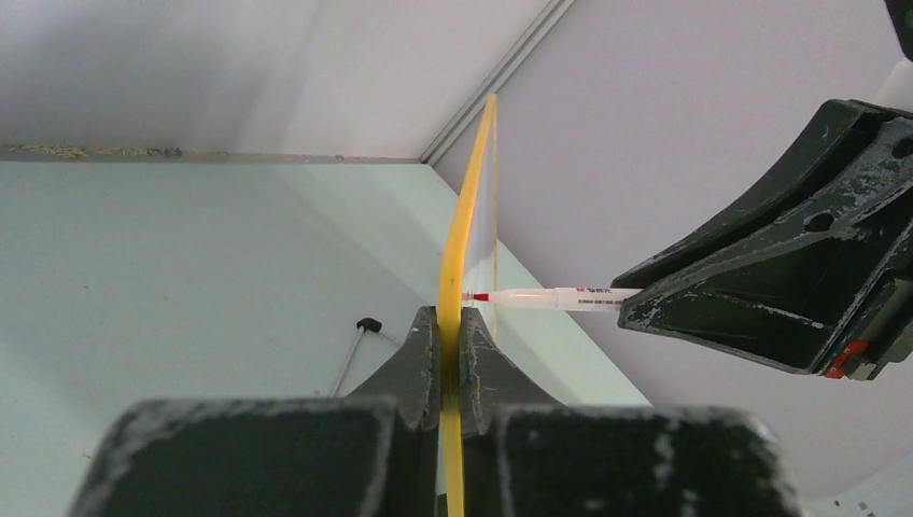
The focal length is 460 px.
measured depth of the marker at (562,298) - 8.0 inches
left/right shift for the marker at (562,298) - right 1.8 inches
